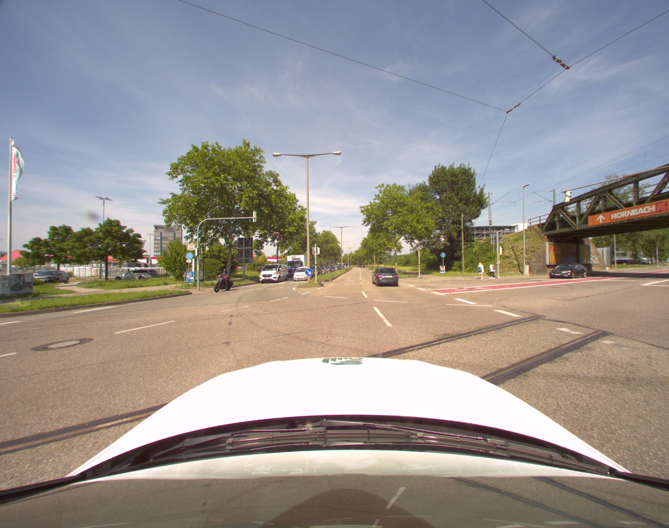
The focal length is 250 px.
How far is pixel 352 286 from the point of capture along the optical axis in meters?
18.9

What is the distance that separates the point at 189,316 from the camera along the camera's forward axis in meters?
8.10

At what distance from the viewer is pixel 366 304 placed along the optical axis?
9862mm

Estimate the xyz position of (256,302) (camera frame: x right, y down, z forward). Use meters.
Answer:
(-3.81, 1.80, 11.54)

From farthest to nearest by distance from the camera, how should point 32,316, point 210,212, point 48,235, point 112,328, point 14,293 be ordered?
point 48,235, point 210,212, point 14,293, point 32,316, point 112,328

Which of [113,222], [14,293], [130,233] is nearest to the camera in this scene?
[14,293]

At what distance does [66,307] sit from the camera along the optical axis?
408 inches

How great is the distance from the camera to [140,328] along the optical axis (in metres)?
6.53

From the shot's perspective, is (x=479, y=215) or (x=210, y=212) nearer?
(x=210, y=212)

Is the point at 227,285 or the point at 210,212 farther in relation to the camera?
the point at 210,212

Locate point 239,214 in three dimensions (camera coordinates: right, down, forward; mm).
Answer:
(-11516, -5457, 28800)

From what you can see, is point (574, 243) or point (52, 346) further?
point (574, 243)

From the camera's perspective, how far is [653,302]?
359 inches

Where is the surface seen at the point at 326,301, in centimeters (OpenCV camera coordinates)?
(-56, 171, 1114)

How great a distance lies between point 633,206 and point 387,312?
28548mm

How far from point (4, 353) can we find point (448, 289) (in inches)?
664

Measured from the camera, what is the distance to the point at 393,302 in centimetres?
1058

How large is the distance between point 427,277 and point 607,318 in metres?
22.3

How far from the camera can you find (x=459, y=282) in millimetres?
21235

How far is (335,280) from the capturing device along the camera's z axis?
25741 mm

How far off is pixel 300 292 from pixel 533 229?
34.9 meters

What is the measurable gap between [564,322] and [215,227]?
1090 inches

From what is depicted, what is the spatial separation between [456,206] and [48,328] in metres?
39.9
